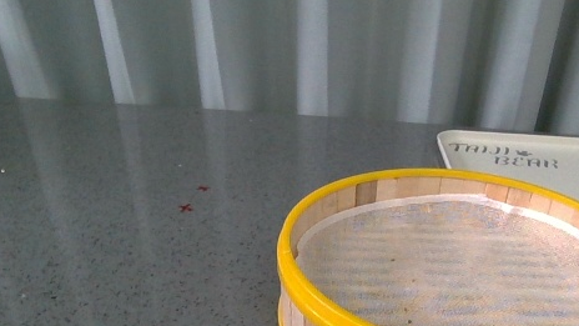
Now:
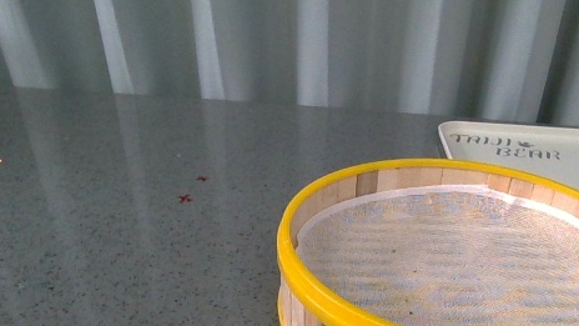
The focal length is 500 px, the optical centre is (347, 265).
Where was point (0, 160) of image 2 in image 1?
[3, 170]
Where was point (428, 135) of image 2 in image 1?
[427, 144]
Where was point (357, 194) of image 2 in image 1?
[356, 203]
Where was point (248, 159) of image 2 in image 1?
[249, 168]
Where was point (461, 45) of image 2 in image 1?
[459, 55]
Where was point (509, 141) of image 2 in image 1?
[507, 150]
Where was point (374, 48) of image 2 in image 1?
[374, 57]
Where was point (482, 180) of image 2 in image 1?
[480, 189]
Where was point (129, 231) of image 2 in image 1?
[130, 241]
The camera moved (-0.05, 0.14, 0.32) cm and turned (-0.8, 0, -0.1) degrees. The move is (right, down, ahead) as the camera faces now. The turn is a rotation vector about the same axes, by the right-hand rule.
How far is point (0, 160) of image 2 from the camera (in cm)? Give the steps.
Match in image 1: (3, 170)
Lens distortion: small
Without the rotation = (3, 170) rotated by (0.8, 0, 0.1) degrees = (2, 162)
Parallax in x = 2 - 0 = 2 px, too small to triangulate
Depth ≈ 51.3 cm
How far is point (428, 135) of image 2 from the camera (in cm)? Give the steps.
Match in image 1: (427, 144)
Lens distortion: small
Without the rotation = (427, 144) rotated by (0.8, 0, 0.1) degrees = (427, 137)
Parallax in y = 137 - 135 = 2 px, too small to triangulate
Depth ≈ 65.9 cm
